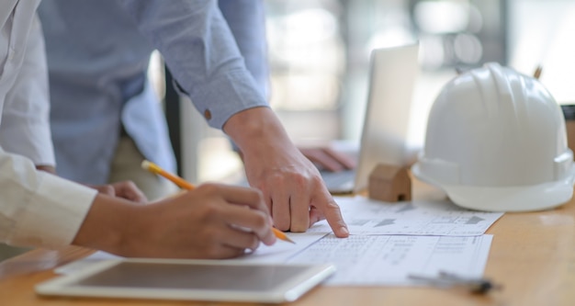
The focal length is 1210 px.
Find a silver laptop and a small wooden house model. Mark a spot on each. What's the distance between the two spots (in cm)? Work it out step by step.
Silver laptop: at (382, 117), depth ≈ 156.4 cm
Small wooden house model: at (389, 184), depth ≈ 146.2 cm
Offset across the image ≈ 8.4 cm
Depth offset = 156.4 - 146.2 = 10.2 cm
Total distance = sqrt(offset across the image^2 + depth offset^2) = sqrt(8.4^2 + 10.2^2) = 13.2 cm
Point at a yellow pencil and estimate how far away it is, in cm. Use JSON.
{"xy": [191, 187], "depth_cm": 124.5}
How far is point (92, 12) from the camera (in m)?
1.741
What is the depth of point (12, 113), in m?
1.477
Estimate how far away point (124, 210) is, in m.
1.117
